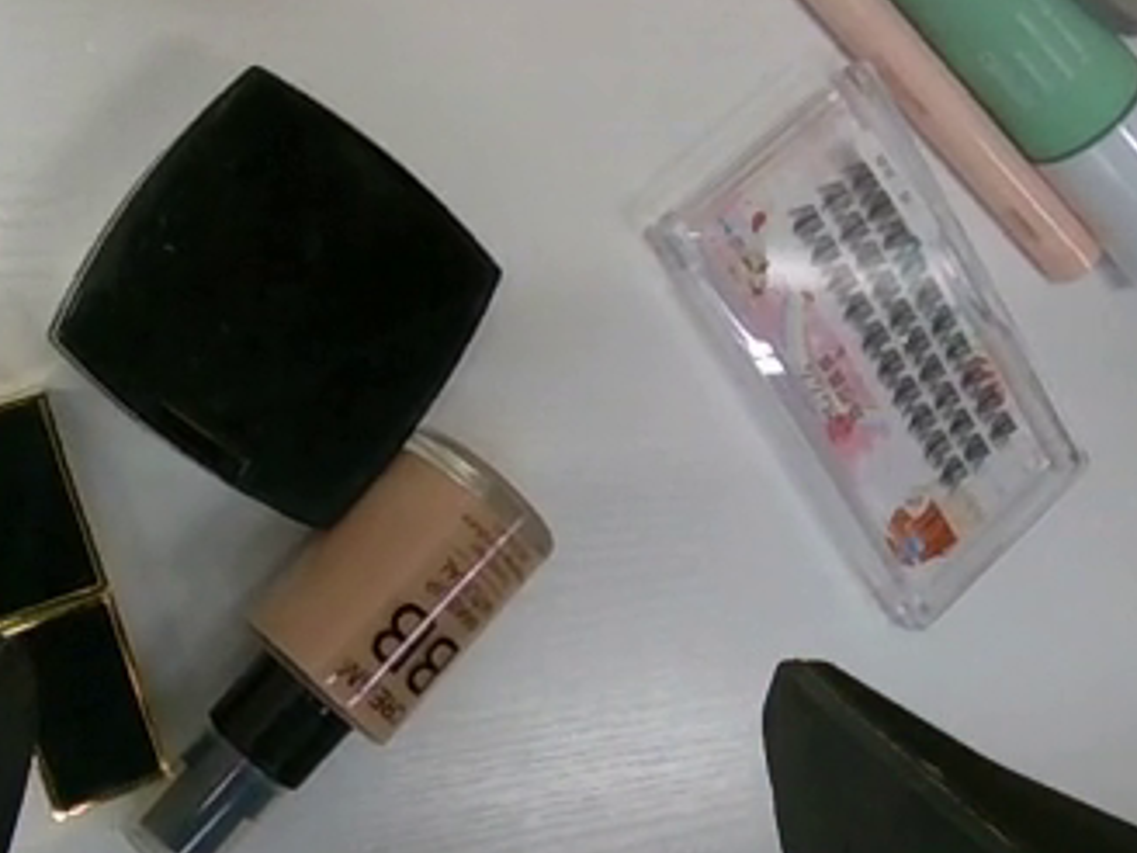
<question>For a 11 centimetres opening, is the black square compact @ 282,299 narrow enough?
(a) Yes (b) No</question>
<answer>(a)</answer>
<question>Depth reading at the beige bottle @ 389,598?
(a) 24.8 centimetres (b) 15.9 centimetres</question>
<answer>(a)</answer>
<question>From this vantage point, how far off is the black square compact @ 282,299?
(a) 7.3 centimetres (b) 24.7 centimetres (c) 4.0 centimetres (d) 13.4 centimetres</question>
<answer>(b)</answer>
